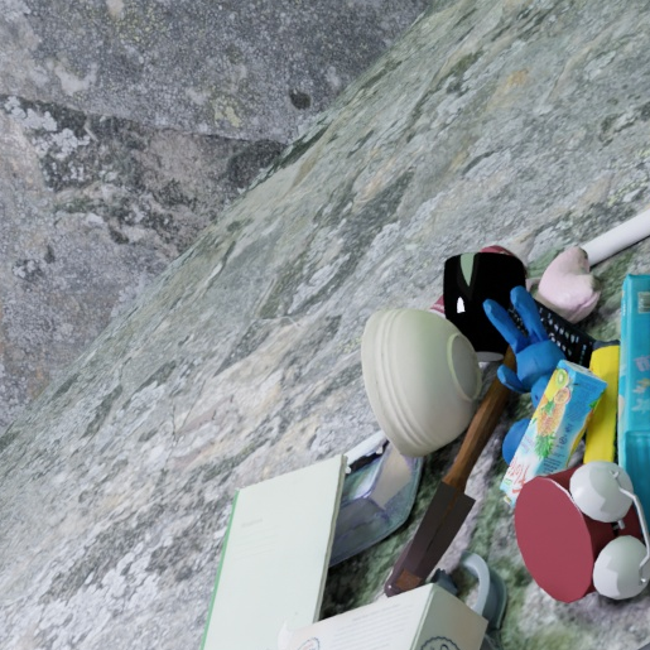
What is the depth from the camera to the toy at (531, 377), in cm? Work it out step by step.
Edges: (511, 288), (511, 460)
Real size across the line of sight ≈ 15.3 cm
Size in pixels = 460 - 288 = 172 px
Focal length ≈ 1160 px
Distance from the camera = focal length × real size / size in pixels = 1160 × 15.3 / 172 = 103.2 cm
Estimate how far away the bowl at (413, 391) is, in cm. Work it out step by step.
Edges: (418, 308), (418, 456)
Real size across the line of sight ≈ 14.4 cm
Size in pixels = 456 - 308 = 148 px
Distance from the camera = focal length × real size / size in pixels = 1160 × 14.4 / 148 = 112.9 cm
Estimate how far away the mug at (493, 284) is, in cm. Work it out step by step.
Edges: (485, 251), (485, 362)
Real size across the line of sight ≈ 11.6 cm
Size in pixels = 362 - 251 = 111 px
Distance from the camera = focal length × real size / size in pixels = 1160 × 11.6 / 111 = 121.2 cm
